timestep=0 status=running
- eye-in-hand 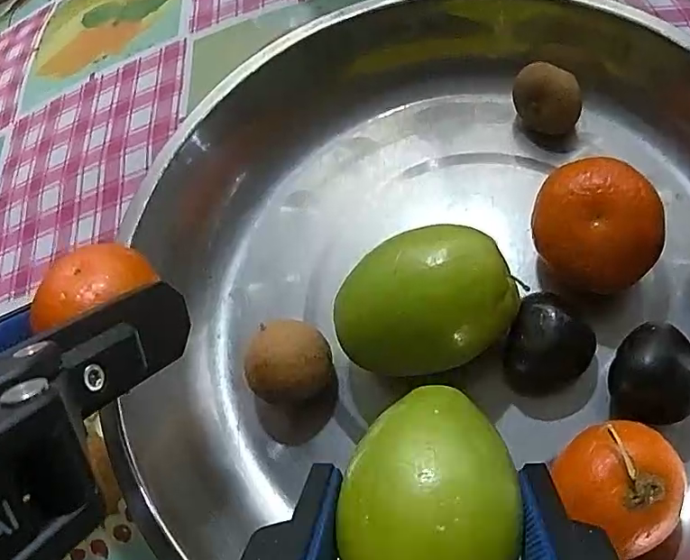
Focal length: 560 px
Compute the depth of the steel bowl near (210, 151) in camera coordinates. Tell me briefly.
19.1 centimetres.
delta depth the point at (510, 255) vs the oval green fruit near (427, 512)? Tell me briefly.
It's 8.7 centimetres deeper.
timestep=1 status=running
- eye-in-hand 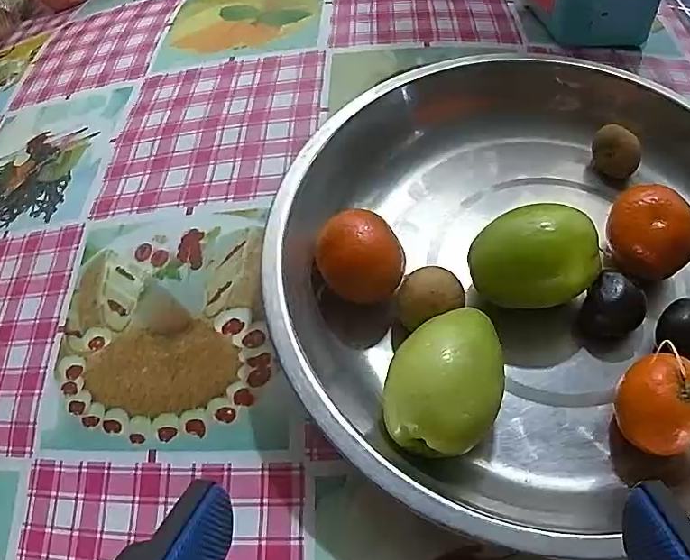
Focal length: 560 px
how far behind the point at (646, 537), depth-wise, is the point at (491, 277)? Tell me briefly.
Around 11.3 centimetres deeper.
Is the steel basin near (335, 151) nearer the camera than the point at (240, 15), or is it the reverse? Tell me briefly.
The steel basin near (335, 151) is the nearer one.
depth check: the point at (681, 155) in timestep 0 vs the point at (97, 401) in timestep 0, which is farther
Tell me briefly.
My answer is the point at (681, 155) in timestep 0.
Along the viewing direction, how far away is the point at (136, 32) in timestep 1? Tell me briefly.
It's 37.5 centimetres away.
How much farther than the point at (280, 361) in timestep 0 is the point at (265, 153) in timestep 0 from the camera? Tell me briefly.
4.4 centimetres behind.
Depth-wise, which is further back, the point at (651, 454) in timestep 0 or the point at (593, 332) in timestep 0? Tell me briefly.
The farther one is the point at (593, 332) in timestep 0.
